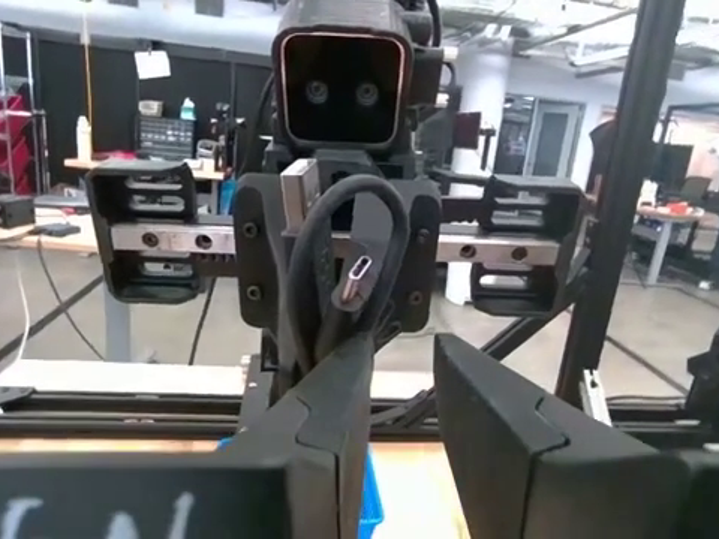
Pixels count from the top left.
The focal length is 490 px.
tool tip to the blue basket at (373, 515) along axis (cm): 23
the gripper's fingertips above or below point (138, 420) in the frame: above
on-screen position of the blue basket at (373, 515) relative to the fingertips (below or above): below
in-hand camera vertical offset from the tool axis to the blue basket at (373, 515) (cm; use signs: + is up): -29
